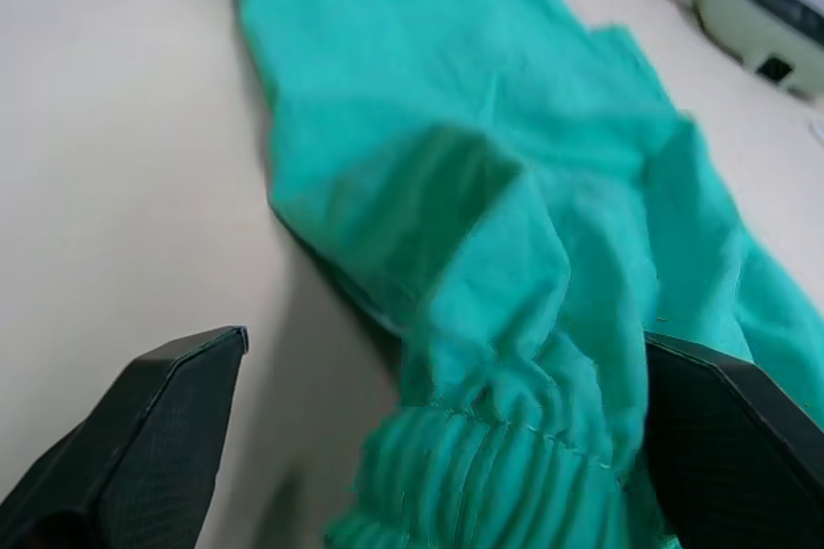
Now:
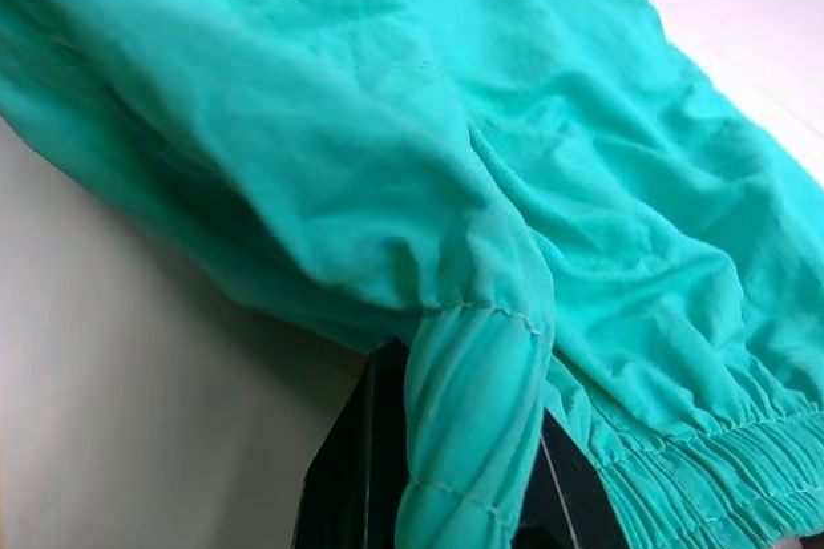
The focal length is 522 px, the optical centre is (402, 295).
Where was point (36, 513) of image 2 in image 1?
out of view
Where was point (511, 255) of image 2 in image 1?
moved
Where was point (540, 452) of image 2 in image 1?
on the gripper
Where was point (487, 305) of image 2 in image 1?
moved
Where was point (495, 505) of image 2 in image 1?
moved
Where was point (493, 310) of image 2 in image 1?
moved
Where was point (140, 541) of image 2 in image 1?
out of view
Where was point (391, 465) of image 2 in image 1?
on the gripper
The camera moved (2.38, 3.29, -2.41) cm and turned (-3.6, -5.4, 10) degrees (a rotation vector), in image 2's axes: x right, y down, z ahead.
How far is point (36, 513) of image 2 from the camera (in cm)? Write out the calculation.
Match in image 1: out of view, so can't triangulate
Estimated depth ≈ 11.2 cm
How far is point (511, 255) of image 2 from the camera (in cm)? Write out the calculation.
Match in image 1: it moved, so can't triangulate
Estimated depth ≈ 7.0 cm
